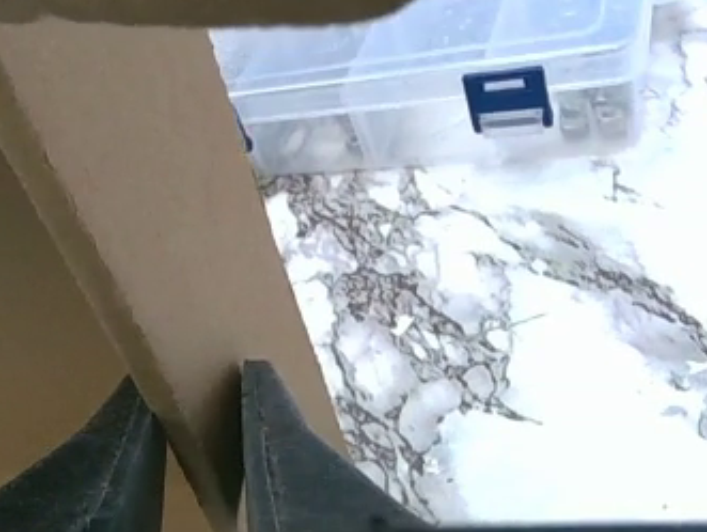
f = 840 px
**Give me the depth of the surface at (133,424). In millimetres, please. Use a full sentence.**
The surface at (133,424) appears at a camera distance of 106 mm.

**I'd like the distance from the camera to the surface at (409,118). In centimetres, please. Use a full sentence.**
The camera sees the surface at (409,118) at a depth of 31.5 cm.

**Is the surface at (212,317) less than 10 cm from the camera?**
no

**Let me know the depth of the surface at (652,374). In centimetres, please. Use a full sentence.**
Measured from the camera, the surface at (652,374) is 23.8 cm away.

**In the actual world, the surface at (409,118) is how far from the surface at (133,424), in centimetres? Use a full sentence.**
A straight line from the surface at (409,118) to the surface at (133,424) would be 22.8 cm long.

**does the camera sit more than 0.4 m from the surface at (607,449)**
no

